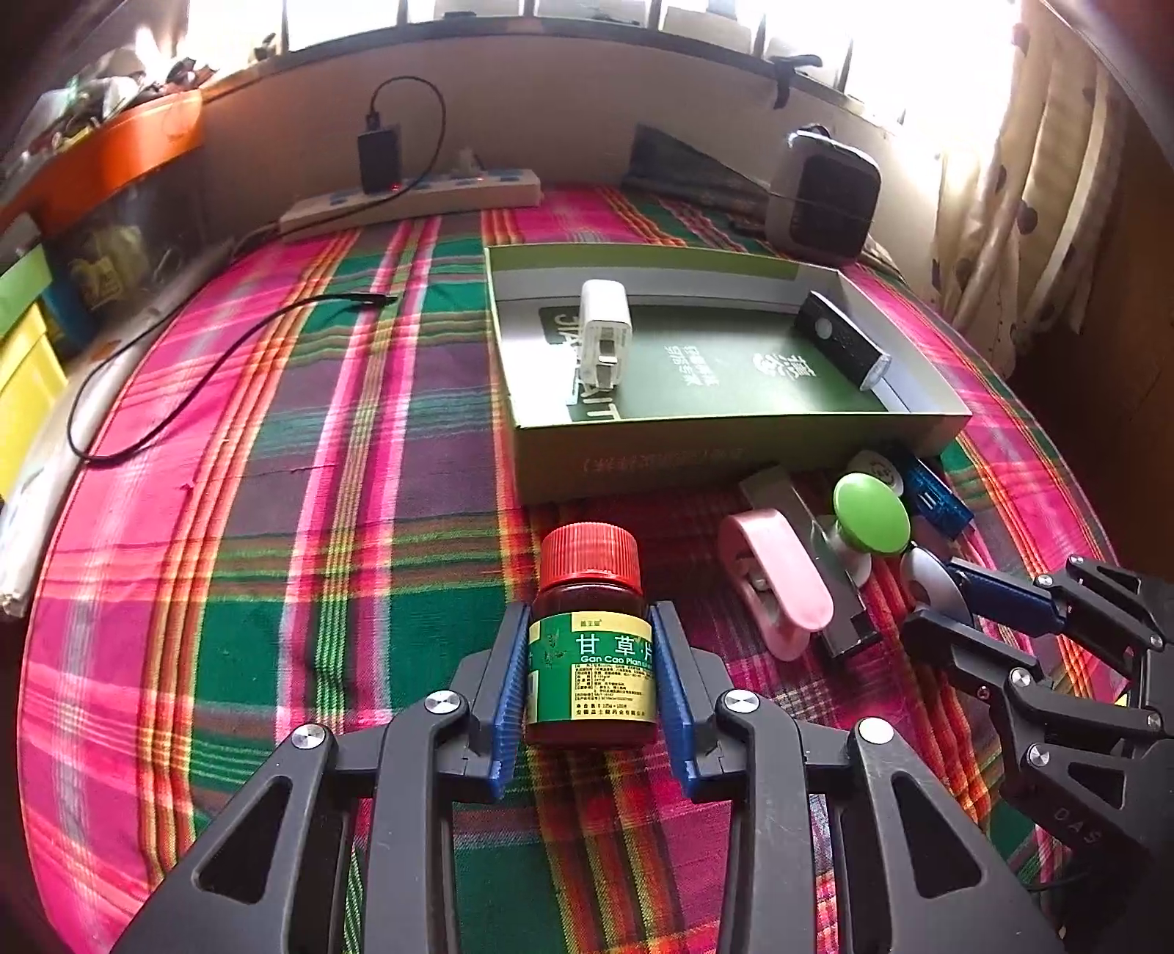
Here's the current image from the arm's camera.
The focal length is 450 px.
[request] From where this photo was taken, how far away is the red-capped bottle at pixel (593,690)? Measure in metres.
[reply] 0.091 m, roughly.
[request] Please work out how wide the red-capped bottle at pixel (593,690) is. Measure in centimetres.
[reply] Something like 2.9 cm.
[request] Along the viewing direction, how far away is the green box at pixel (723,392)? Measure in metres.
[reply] 0.204 m, roughly.
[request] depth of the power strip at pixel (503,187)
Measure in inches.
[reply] Estimated at 13.5 in.
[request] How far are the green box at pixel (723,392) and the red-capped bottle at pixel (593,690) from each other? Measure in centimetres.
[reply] Roughly 15.9 cm in a straight line.
